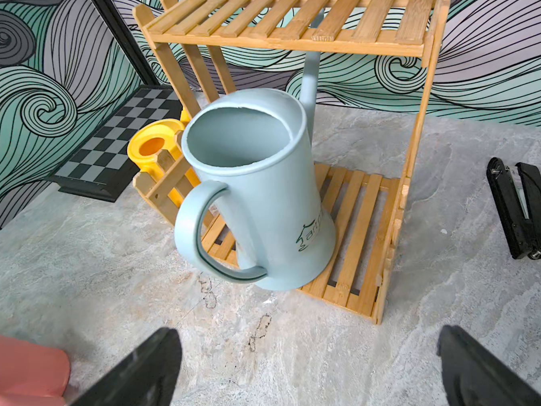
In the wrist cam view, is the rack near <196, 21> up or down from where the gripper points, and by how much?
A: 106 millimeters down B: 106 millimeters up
B
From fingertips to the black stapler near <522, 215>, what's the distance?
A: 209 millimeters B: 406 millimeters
B
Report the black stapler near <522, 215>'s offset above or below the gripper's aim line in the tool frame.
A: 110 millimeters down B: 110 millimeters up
A
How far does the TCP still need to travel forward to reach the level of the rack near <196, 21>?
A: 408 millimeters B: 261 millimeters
B
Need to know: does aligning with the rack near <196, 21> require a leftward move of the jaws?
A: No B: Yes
B
